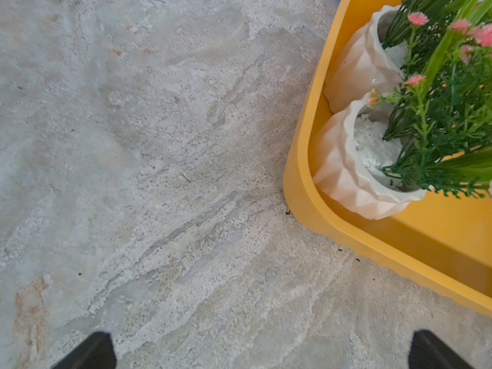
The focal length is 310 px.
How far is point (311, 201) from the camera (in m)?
0.20
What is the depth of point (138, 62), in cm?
27.3
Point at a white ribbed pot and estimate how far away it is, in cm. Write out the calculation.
Position in the image: (344, 179)
Opposite edges: (329, 120), (388, 216)
Size in pixels = sqrt((388 - 329)^2 + (216 - 120)^2) = 113 px
Physical size: about 8.2 cm
Distance from the camera = focal length * physical size / size in pixels = 310 * 8.2 / 113 = 22.5 cm
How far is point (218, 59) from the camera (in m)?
0.30
